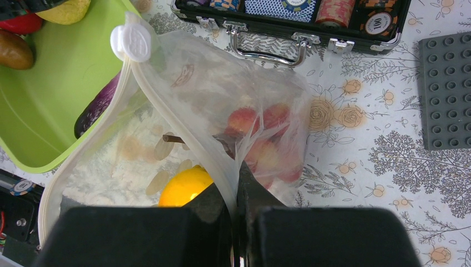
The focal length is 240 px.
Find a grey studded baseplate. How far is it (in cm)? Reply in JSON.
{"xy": [445, 50], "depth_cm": 26.3}
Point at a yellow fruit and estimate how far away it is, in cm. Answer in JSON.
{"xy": [68, 13], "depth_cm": 38.1}
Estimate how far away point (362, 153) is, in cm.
30.0
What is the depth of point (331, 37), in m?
0.282
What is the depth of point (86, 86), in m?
0.409
